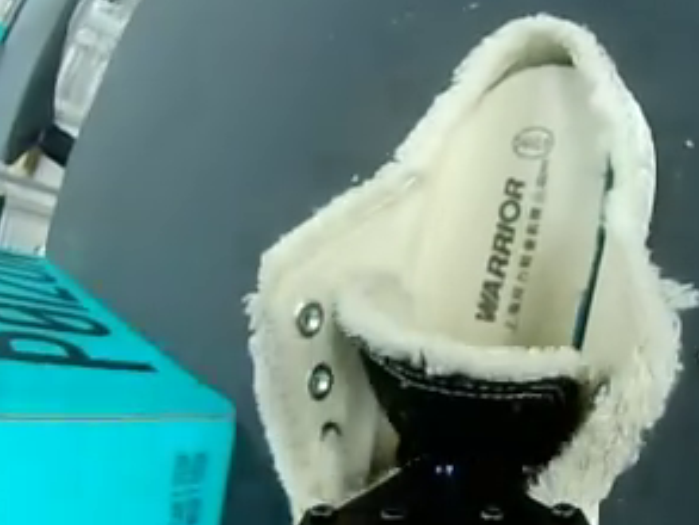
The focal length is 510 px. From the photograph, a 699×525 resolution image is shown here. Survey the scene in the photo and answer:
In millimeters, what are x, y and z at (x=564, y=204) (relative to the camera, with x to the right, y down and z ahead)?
(66, -19, 146)

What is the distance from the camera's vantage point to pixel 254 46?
1.091 feet

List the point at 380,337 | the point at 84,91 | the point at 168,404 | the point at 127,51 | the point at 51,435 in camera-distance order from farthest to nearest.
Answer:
the point at 84,91 → the point at 127,51 → the point at 168,404 → the point at 51,435 → the point at 380,337

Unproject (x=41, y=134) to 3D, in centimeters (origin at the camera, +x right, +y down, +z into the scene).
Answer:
(-73.1, -29.6, 99.3)

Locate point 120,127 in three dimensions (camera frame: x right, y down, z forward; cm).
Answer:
(-22.7, -13.0, 44.4)

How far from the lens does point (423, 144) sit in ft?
0.53

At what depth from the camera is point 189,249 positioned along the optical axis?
1.059ft

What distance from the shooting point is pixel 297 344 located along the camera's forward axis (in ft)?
0.41

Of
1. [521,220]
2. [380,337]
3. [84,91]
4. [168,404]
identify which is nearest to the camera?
[380,337]

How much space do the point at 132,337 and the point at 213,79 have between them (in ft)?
0.63

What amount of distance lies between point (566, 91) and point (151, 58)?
0.42 m

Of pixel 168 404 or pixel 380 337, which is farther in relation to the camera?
pixel 168 404

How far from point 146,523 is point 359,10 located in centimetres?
30.6

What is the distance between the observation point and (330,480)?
126mm

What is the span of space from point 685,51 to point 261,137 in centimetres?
23.6

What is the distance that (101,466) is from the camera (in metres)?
0.20

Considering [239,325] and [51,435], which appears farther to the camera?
[239,325]

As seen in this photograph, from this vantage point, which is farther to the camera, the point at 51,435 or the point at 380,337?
the point at 51,435

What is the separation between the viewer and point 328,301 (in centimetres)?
12.8

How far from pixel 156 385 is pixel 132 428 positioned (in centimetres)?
4.8

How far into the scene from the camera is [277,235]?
273mm

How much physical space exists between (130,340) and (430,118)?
0.822 ft

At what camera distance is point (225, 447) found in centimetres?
25.5
